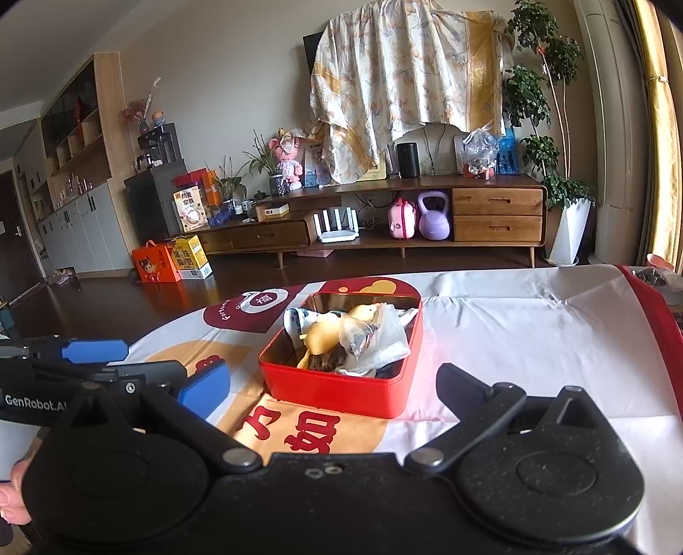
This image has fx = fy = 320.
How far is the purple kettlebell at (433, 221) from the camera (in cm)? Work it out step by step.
Actual span ≈ 26.7 cm
Edge pixels: (432, 190), (435, 240)
Apparent span = √((435 - 432)² + (240 - 190)²) = 50 px
Depth = focal length × actual span / apparent span = 320 × 26.7 / 50 = 170.9 cm
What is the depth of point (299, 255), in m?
2.201
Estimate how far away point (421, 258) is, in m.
1.836
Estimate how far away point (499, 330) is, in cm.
43.7
